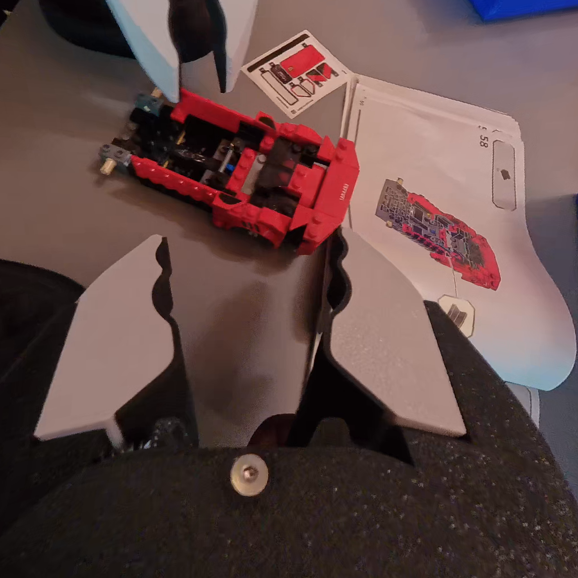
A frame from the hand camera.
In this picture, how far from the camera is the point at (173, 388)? 72 millimeters
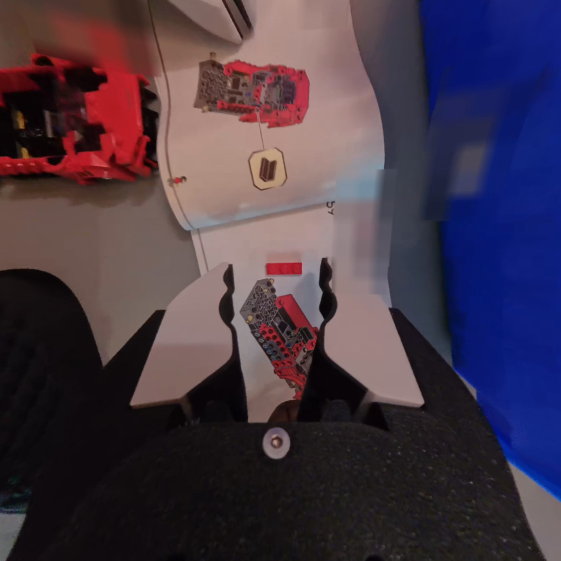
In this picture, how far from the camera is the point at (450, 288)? 146 millimeters
